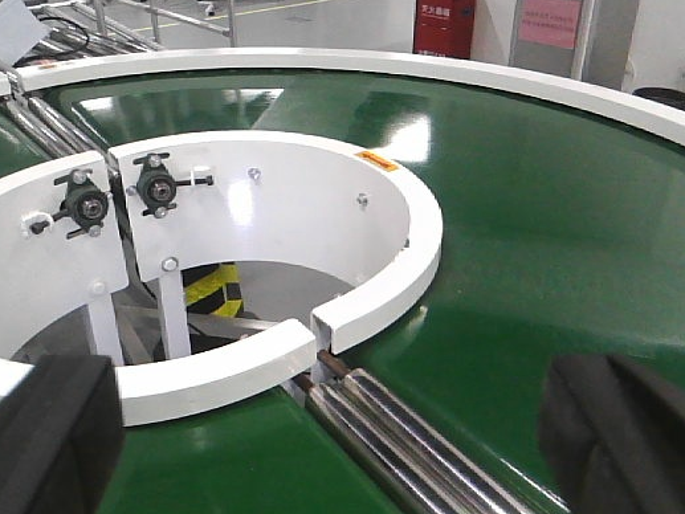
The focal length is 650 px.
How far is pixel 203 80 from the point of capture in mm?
1422

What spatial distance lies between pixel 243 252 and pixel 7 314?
378 mm

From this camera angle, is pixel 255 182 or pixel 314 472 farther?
pixel 255 182

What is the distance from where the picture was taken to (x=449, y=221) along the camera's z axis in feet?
2.871

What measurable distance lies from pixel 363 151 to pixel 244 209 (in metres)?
0.237

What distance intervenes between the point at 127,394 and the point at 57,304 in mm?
499

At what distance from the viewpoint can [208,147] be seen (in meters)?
1.026

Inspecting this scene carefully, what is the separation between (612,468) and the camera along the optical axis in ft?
0.321

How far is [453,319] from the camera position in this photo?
69.5 centimetres

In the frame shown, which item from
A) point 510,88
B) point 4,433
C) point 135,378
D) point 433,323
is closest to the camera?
point 4,433

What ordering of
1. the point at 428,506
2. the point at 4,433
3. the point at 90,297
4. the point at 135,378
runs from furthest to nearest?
the point at 90,297 → the point at 135,378 → the point at 428,506 → the point at 4,433

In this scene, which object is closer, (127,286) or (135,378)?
(135,378)

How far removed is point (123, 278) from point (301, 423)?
0.596 m

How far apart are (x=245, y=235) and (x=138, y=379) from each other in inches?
22.21

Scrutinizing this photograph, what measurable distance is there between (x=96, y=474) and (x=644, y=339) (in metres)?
0.655

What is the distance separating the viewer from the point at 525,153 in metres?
1.065

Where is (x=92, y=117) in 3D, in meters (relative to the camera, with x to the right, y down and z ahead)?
(-0.477, -0.267, 1.230)

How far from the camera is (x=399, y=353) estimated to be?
64.9cm

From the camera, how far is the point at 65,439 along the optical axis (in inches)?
3.76

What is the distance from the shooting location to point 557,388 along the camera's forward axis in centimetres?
11.6

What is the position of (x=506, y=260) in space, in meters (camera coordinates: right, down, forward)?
(0.197, 0.004, 0.792)

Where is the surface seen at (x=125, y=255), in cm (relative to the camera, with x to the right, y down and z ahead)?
(-35.7, -0.3, 106.9)

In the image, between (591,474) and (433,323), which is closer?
(591,474)
